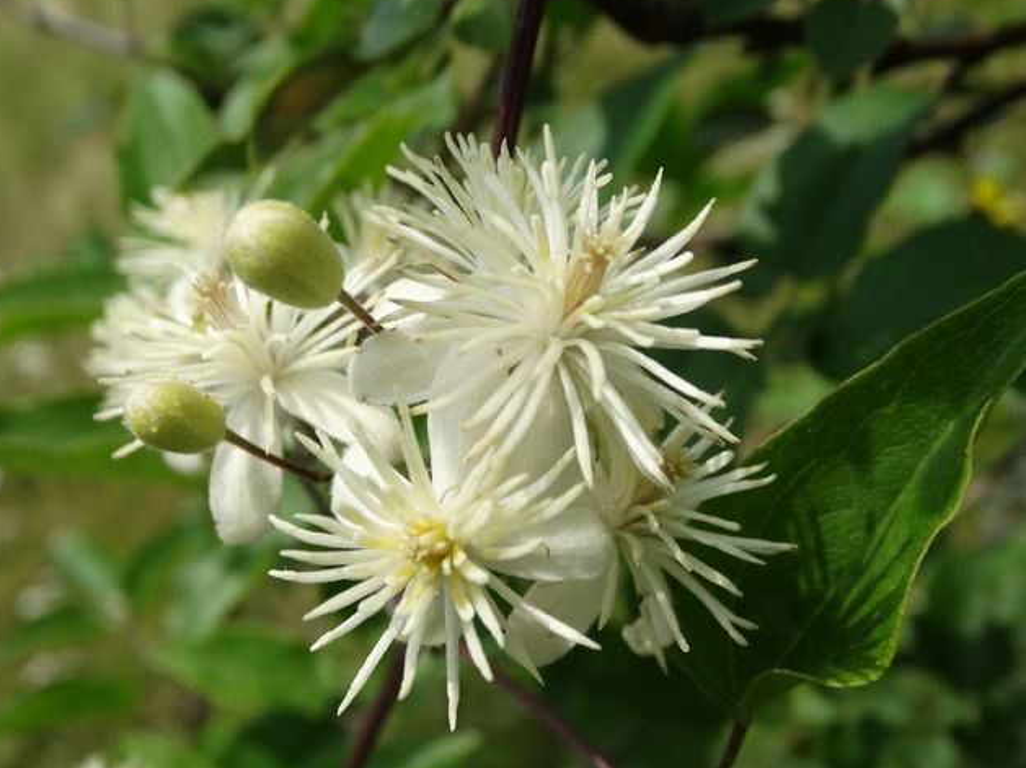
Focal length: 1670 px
A gripper closing on the white flower near (550,302) needs an opening of about 2.4cm.
The flower cluster near (488,397) has a width of 4.0cm.
Comparing the green leaf near (827,185) with the white petal near (563,548), the object at greater depth is the green leaf.
Seen from the camera, the flower cluster near (488,397) lies at a depth of 9.2cm.
